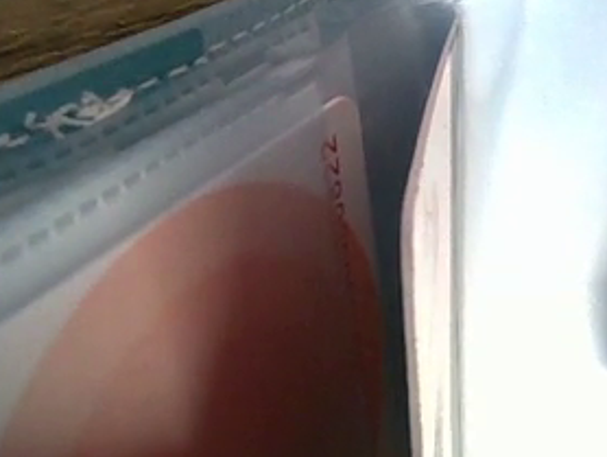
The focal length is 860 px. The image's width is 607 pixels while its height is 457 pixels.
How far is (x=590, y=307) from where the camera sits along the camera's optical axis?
130mm

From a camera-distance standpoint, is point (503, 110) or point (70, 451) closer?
point (70, 451)

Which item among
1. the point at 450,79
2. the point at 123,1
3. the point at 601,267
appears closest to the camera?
the point at 123,1

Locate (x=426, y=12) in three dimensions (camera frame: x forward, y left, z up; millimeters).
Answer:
(102, -15, 26)

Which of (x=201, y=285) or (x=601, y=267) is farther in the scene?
(x=601, y=267)

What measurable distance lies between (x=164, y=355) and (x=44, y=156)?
0.073 feet

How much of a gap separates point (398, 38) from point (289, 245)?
2.8 centimetres

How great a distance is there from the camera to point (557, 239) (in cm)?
12.3

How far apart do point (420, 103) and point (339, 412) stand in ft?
0.13

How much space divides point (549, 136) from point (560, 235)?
1.6 centimetres

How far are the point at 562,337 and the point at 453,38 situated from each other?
0.05 m

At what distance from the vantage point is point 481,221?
0.373 feet

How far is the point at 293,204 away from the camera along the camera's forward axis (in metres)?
0.10

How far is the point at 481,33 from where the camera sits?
0.10 m

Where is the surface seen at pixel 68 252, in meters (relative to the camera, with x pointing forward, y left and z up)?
(0.077, 0.020, -0.002)

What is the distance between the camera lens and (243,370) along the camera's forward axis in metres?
0.09

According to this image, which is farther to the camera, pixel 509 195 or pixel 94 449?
pixel 509 195

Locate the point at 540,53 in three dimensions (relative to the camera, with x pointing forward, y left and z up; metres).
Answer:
(0.110, -0.031, 0.023)

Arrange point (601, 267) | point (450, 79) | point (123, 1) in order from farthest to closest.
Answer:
point (601, 267) → point (450, 79) → point (123, 1)

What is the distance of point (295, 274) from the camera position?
0.320 ft

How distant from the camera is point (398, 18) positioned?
0.332ft

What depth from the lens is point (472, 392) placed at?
120mm
